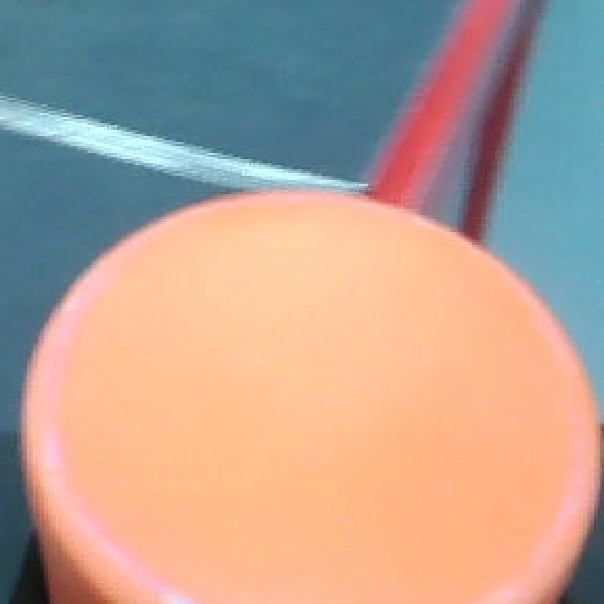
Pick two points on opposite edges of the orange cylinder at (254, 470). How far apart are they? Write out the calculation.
Actual size: about 4.7 cm
Opposite edges: (26, 470), (600, 470)
Size in the image = 600 - 26 = 574 px
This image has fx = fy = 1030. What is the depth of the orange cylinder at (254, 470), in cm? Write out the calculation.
Depth = focal length * actual size / size in the image = 1030 * 4.7 / 574 = 8.4 cm
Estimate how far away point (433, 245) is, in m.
0.10
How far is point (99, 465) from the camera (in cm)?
8.3
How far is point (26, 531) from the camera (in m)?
0.10
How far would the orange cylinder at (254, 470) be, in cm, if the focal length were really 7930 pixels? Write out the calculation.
Depth = focal length * actual size / size in the image = 7930 * 4.7 / 574 = 64.9 cm
